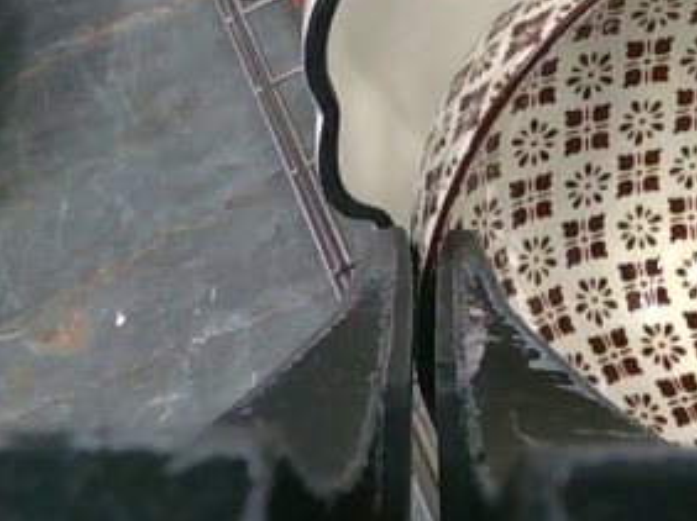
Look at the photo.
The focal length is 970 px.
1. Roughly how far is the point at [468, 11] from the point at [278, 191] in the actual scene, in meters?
Roughly 0.205 meters in a straight line.
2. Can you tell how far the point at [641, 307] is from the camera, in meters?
The depth is 0.167 meters.
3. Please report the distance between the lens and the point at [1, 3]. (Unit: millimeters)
I'd say 455 millimeters.
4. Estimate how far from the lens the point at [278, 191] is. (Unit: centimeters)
Its depth is about 33.9 centimeters.
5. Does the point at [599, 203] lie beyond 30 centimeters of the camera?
no
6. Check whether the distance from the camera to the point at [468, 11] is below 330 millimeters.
yes
